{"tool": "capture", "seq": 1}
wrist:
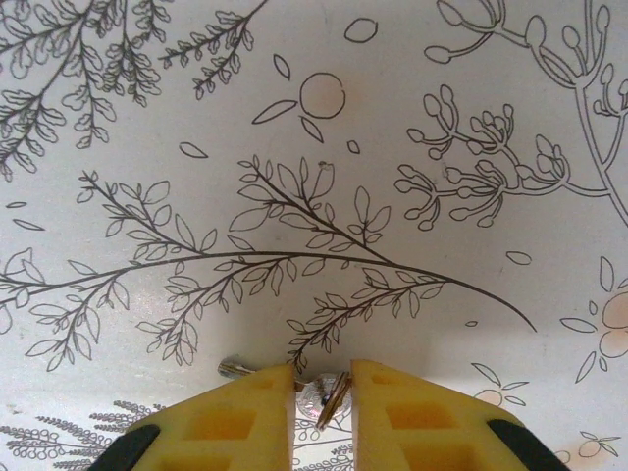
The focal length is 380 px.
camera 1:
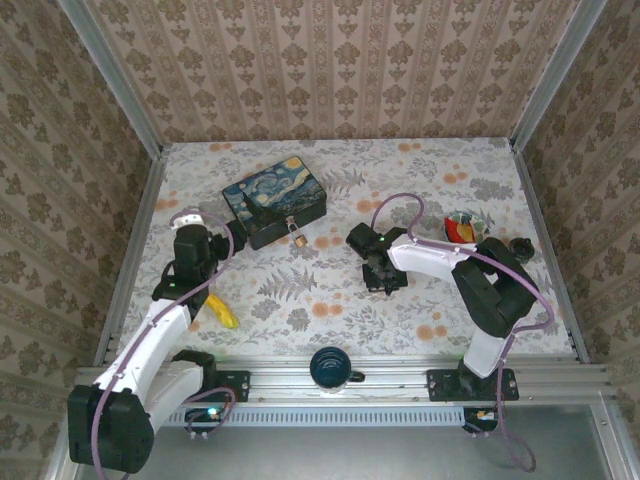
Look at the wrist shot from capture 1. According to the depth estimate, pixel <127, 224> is 0.080 meters from the camera.
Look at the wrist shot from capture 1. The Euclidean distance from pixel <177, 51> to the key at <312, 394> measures 0.083 meters.
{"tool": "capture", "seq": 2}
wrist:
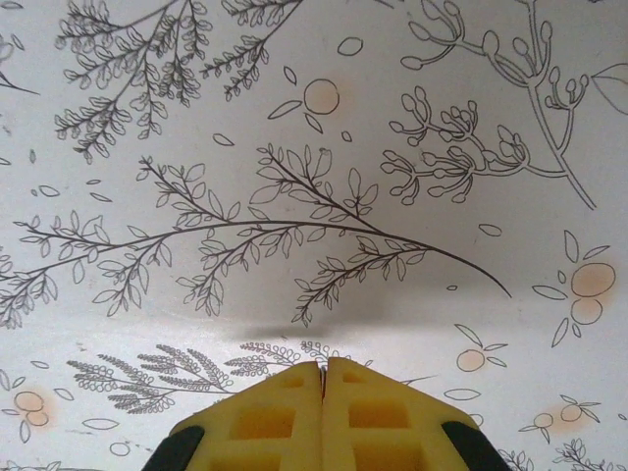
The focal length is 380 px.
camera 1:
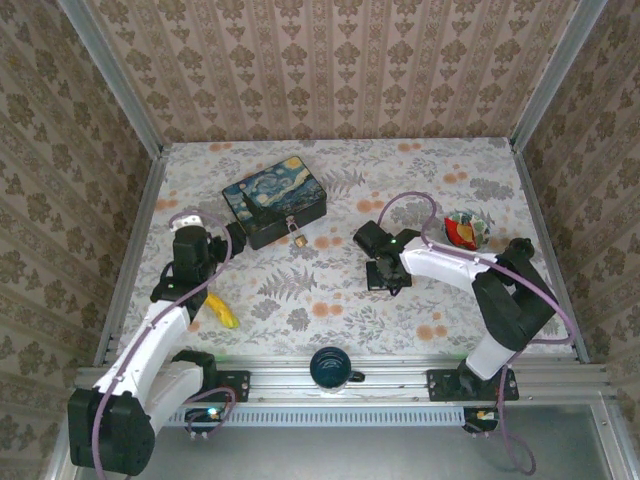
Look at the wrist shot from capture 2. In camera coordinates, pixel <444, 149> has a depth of 0.101 meters.
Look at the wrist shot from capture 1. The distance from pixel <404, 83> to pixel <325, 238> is 0.036 meters.
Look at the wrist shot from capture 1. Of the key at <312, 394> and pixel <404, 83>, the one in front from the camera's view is pixel <404, 83>.
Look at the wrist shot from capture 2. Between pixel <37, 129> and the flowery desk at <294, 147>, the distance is 0.068 meters.
